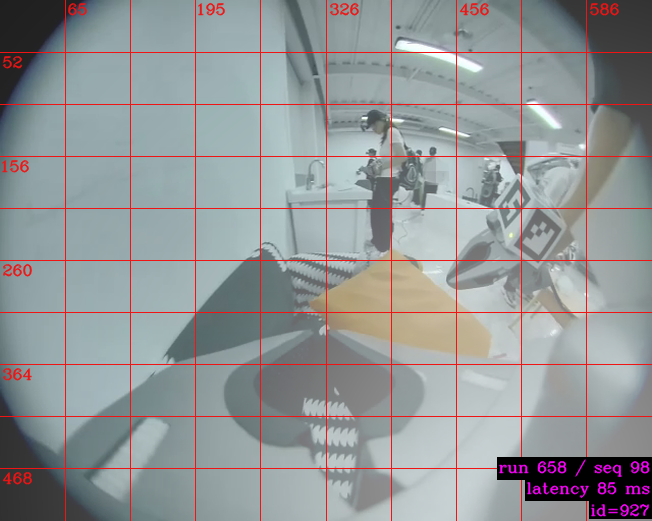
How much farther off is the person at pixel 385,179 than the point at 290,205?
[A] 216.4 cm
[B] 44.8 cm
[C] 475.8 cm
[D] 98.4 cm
B
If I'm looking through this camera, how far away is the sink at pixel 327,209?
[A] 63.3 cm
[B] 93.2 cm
B
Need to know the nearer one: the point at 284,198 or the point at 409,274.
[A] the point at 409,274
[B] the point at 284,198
A
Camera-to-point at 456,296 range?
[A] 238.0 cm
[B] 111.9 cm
B
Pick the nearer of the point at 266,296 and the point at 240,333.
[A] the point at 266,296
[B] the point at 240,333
B
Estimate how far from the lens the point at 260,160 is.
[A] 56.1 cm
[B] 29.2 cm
A
